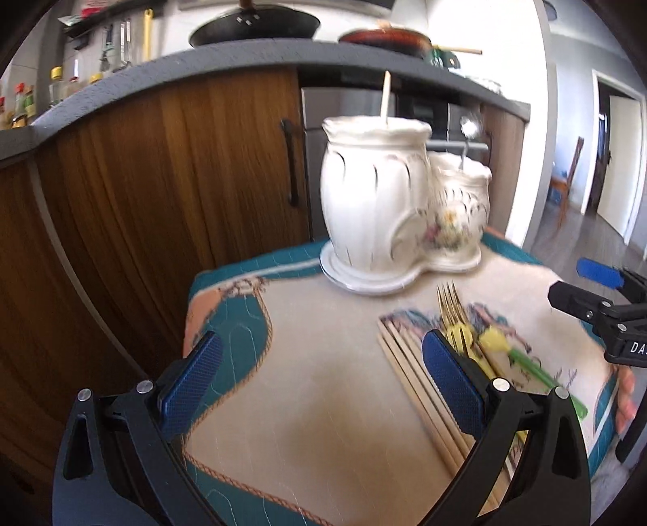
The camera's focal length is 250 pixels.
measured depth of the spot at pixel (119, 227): 11.8 inches
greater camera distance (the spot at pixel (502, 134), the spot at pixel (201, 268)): the spot at pixel (502, 134)
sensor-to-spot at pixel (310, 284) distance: 9.7 inches
